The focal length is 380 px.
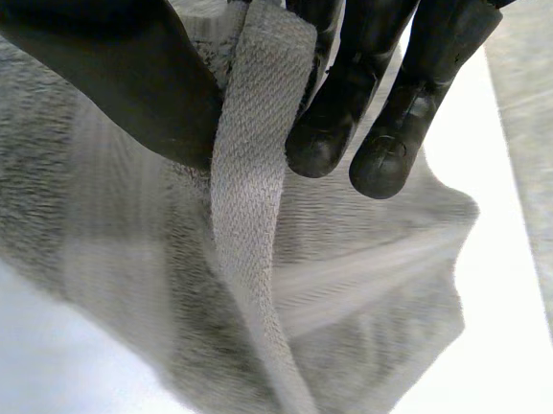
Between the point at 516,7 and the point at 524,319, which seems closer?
the point at 524,319

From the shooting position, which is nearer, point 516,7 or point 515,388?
point 515,388

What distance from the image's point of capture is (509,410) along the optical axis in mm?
374

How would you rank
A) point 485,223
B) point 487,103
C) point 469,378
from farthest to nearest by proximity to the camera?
point 487,103 > point 485,223 > point 469,378

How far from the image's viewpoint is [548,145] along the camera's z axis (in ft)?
1.770

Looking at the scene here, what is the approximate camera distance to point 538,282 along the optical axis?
530 millimetres

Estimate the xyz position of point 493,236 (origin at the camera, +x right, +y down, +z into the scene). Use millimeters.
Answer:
(259, 35, 460)

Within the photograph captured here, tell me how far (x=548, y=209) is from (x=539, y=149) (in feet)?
0.287

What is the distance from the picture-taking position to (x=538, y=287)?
1.726 feet

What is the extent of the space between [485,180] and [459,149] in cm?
6.7

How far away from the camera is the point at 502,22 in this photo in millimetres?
601

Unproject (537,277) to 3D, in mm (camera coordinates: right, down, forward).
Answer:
(358, 97, 531)

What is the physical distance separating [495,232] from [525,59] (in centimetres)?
29.2

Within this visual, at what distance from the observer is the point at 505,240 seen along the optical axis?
1.590 feet

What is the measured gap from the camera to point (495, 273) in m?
0.438

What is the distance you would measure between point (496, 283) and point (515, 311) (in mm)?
50

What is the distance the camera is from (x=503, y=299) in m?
0.436

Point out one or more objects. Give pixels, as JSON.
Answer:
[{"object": "woven hem band", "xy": [250, 145]}]
